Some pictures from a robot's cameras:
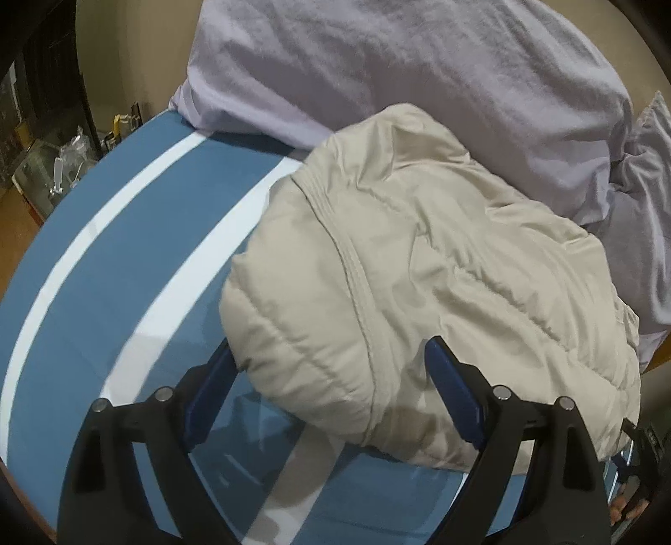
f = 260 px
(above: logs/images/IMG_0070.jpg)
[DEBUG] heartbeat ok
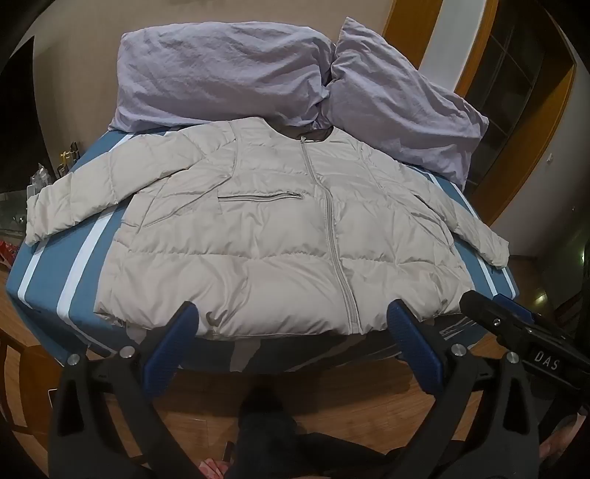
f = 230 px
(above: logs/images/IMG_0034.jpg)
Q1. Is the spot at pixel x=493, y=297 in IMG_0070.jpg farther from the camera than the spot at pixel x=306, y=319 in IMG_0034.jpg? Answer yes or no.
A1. no

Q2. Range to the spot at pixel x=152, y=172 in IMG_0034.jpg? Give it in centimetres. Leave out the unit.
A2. 31.0

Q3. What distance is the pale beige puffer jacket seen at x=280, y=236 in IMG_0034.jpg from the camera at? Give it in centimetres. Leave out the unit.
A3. 26.4

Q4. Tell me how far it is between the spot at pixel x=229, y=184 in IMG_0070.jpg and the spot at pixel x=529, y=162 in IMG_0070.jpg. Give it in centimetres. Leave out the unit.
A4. 29.3

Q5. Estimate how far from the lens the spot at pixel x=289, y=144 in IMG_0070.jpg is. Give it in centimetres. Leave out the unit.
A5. 24.0

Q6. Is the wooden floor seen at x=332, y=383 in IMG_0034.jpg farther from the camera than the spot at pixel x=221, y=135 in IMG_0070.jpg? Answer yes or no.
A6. yes

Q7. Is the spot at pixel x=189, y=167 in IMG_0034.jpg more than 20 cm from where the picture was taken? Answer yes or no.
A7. yes

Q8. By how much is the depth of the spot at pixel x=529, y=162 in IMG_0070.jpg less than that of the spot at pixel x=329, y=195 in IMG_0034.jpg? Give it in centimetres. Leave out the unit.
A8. 15.4

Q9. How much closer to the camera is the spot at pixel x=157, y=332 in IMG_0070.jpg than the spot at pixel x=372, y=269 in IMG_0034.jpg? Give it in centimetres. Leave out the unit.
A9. 12.2

